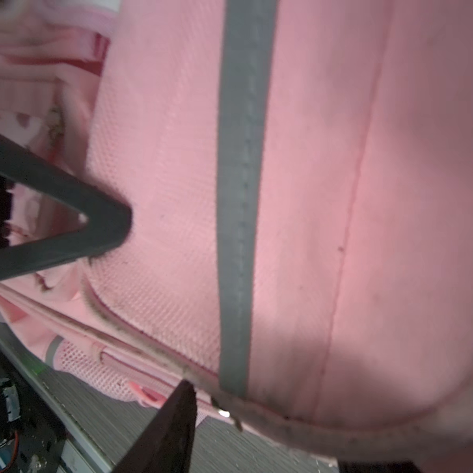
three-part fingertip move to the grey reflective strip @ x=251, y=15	Left: 2 mm, up: 103 mm, forward: 13 mm
